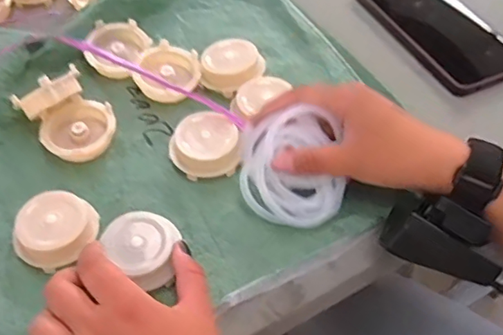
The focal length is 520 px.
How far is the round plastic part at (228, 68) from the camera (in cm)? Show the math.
Endpoints: (200, 68), (265, 68)
True size ≈ 5.6 cm
Apparent size = 265 − 200 = 65 px
Depth = focal length × true size / apparent size = 520 × 5.6 / 65 = 44.8 cm
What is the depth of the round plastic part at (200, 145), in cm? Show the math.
Endpoints: (168, 145), (239, 145)
True size ≈ 5.4 cm
Apparent size = 239 − 168 = 71 px
Depth = focal length × true size / apparent size = 520 × 5.4 / 71 = 39.5 cm
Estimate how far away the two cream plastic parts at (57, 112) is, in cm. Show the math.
Endpoints: (40, 76), (100, 155)
True size ≈ 7.9 cm
Apparent size = √((100 − 40)² + (155 − 76)²) = 99 px
Depth = focal length × true size / apparent size = 520 × 7.9 / 99 = 41.5 cm
